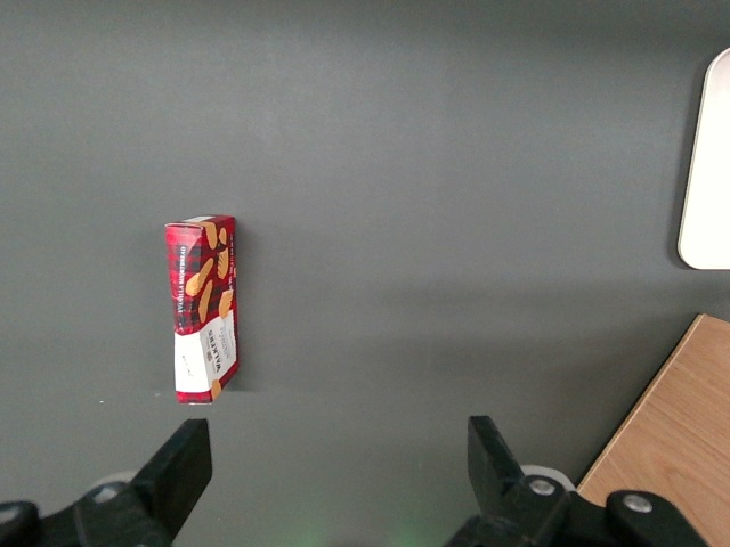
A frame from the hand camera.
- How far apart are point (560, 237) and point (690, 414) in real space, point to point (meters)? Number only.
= 0.252
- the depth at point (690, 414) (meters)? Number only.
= 0.506
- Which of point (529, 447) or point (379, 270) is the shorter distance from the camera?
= point (379, 270)
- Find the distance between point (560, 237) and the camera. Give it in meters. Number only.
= 0.543
